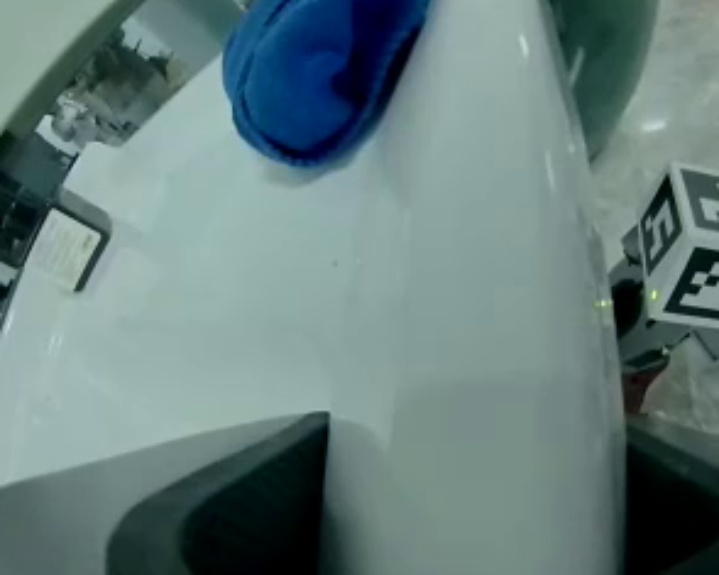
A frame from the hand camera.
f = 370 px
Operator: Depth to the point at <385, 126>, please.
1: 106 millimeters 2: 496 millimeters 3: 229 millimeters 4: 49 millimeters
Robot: 1
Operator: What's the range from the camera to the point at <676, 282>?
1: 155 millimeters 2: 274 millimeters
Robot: 1
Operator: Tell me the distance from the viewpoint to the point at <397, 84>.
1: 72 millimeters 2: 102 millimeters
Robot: 2
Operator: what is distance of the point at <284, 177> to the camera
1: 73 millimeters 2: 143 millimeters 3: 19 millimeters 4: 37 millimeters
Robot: 2
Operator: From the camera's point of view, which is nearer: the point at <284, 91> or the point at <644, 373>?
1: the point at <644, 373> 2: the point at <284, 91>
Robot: 2
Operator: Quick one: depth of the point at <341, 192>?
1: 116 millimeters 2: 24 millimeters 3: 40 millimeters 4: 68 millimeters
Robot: 1
